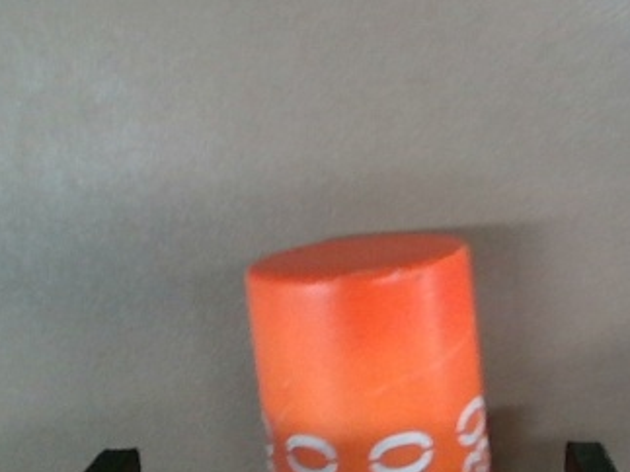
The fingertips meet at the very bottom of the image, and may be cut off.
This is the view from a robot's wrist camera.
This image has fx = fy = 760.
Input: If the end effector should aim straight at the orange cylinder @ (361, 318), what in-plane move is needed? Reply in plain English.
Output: It needs 0.3 centimeters to the right and 3.9 centimeters up.
